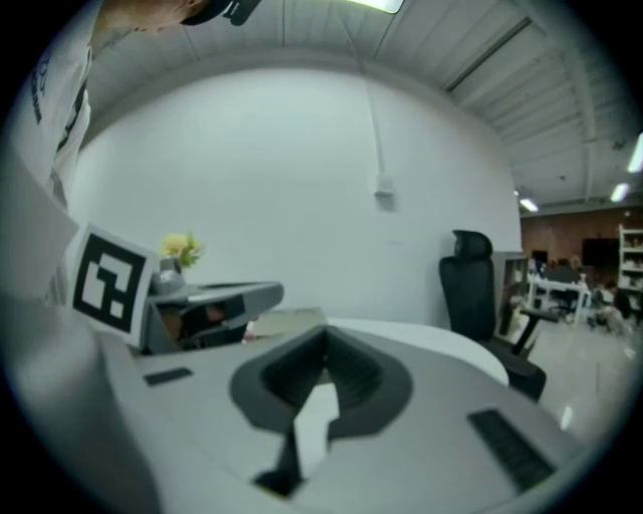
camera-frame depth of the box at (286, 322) 45.8 cm.
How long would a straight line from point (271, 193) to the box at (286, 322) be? 50.9 cm.
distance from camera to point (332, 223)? 63.5 cm.
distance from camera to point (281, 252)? 60.9 cm.
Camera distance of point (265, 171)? 58.8 cm.
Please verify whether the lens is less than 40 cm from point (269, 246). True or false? False.
